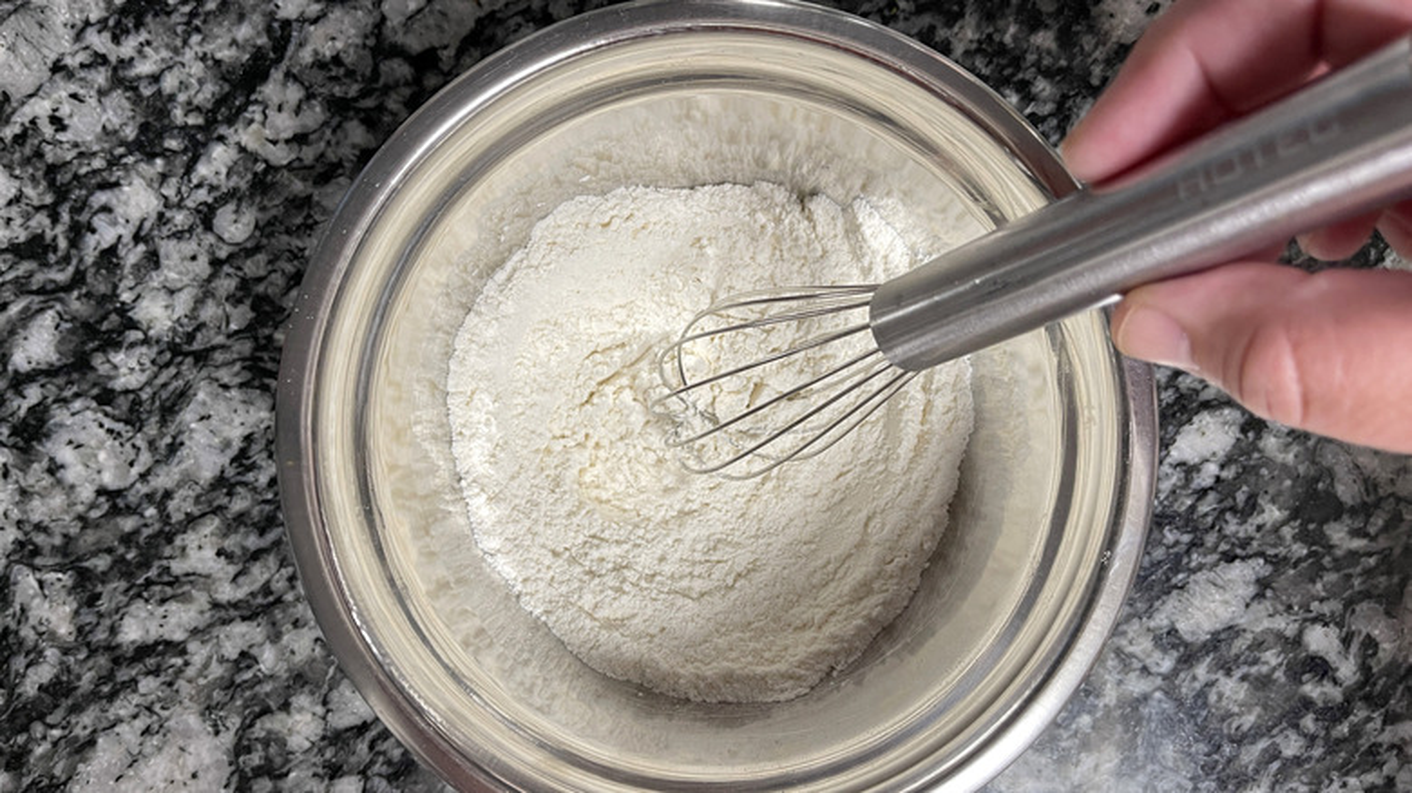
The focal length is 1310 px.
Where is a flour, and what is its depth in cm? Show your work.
Pixel: (630, 493)
Edges: (543, 221), (830, 670)
Size in pixels = √((830 − 543)² + (670 − 221)²) = 533 px
Actual size ≈ 15.1 cm
Depth = focal length × actual size / size in pixels = 1310 × 15.1 / 533 = 37.1 cm
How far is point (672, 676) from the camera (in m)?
0.368
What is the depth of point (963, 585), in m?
0.363
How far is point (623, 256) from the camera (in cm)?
37.3
